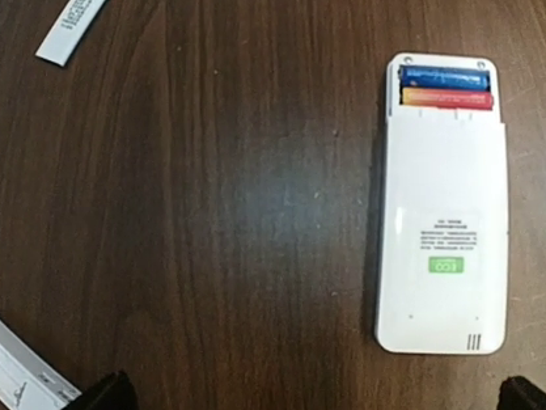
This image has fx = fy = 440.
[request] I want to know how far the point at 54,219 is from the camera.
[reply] 23.2 cm
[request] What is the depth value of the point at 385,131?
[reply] 19.2 cm
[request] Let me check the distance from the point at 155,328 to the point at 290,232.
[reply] 8.2 cm
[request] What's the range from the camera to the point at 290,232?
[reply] 20.4 cm
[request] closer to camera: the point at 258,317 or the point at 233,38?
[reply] The point at 258,317
